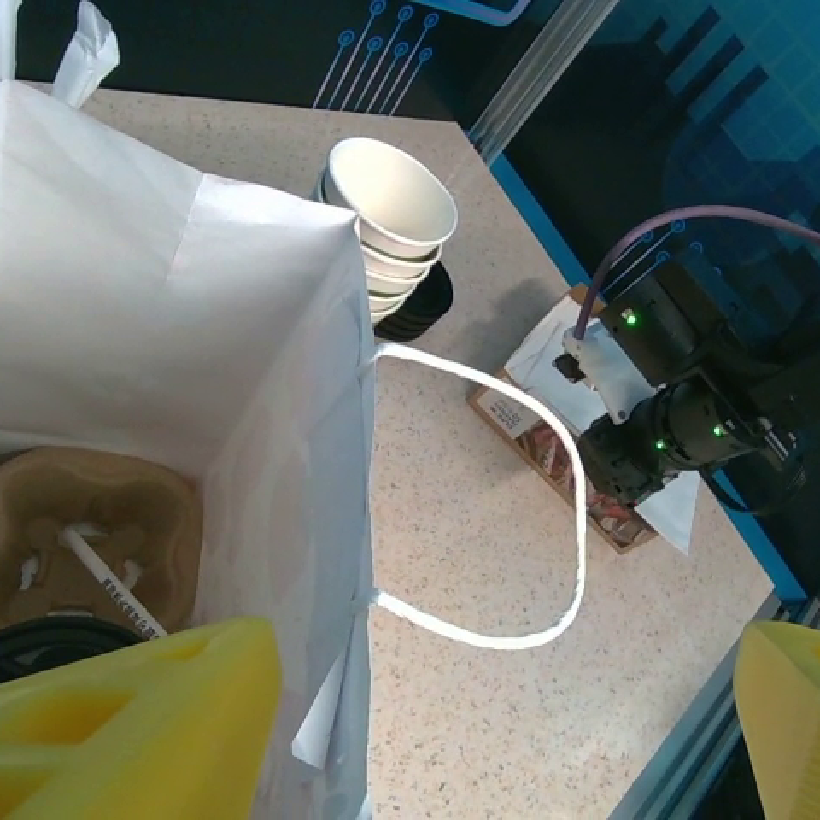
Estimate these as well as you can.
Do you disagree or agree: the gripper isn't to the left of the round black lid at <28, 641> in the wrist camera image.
agree
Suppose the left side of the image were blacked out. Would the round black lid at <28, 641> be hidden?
yes
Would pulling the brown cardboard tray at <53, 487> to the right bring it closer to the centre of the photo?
yes
